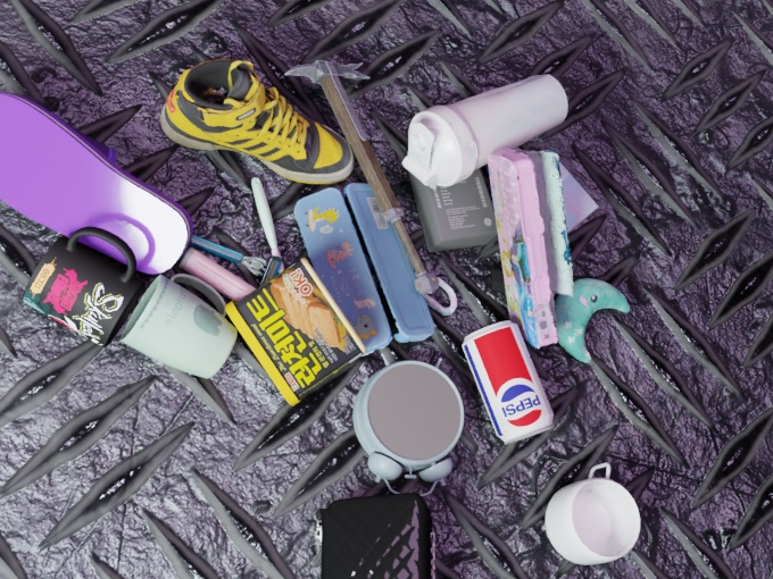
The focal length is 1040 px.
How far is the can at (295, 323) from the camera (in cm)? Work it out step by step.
Edges: (264, 281), (328, 379)
Physical size across the view ~ 12.8 cm
Apparent size = sqrt((328 - 264)**2 + (379 - 281)**2) = 117 px
Distance from the camera = focal length * physical size / apparent size = 1040 * 12.8 / 117 = 113.8 cm
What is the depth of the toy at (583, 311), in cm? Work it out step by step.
Edges: (610, 284), (561, 347)
Physical size across the view ~ 9.9 cm
Apparent size = sqrt((610 - 561)**2 + (347 - 284)**2) = 80 px
Distance from the camera = focal length * physical size / apparent size = 1040 * 9.9 / 80 = 128.7 cm
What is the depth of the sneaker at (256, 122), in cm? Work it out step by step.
Edges: (167, 96), (353, 156)
Physical size across the view ~ 22.7 cm
Apparent size = sqrt((353 - 167)**2 + (156 - 96)**2) = 195 px
Distance from the camera = focal length * physical size / apparent size = 1040 * 22.7 / 195 = 121.1 cm
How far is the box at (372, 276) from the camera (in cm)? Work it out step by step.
Edges: (322, 189), (405, 343)
Physical size across the view ~ 20.5 cm
Apparent size = sqrt((405 - 322)**2 + (343 - 189)**2) = 175 px
Distance from the camera = focal length * physical size / apparent size = 1040 * 20.5 / 175 = 121.8 cm
